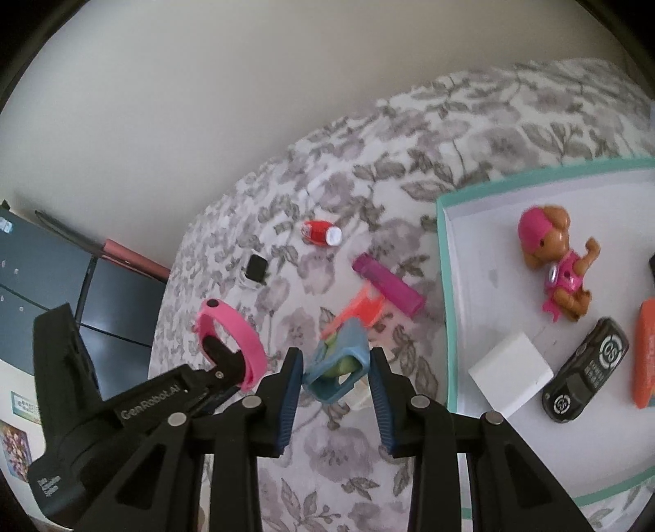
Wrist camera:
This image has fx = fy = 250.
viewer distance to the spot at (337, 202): 30 centimeters
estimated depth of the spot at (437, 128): 24 centimeters
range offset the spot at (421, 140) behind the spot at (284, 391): 16 centimeters
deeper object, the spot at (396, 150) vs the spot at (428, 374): the spot at (396, 150)
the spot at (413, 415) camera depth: 7 centimeters
